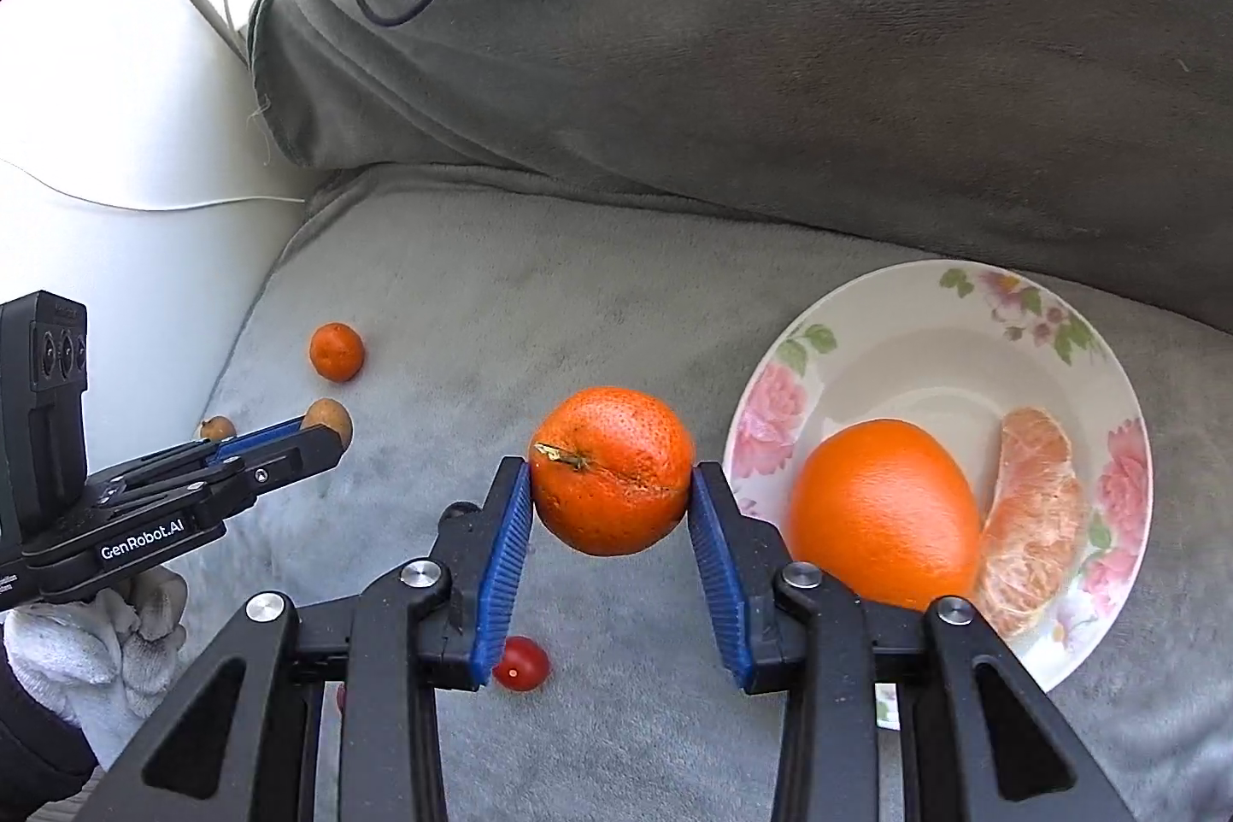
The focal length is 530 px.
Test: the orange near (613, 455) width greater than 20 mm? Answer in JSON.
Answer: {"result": true}
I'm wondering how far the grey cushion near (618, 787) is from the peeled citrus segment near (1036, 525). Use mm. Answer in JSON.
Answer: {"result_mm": 188}
